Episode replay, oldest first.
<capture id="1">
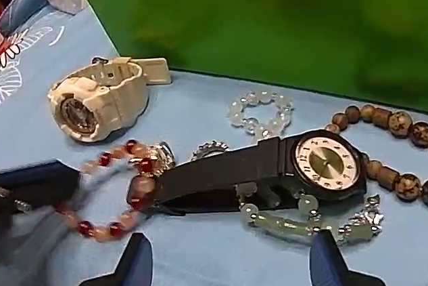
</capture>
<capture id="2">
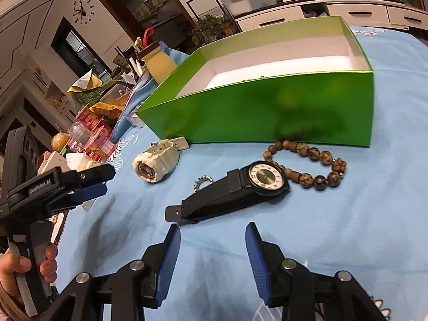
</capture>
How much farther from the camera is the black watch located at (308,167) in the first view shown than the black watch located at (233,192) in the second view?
2.2 cm
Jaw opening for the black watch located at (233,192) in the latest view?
3.2 cm
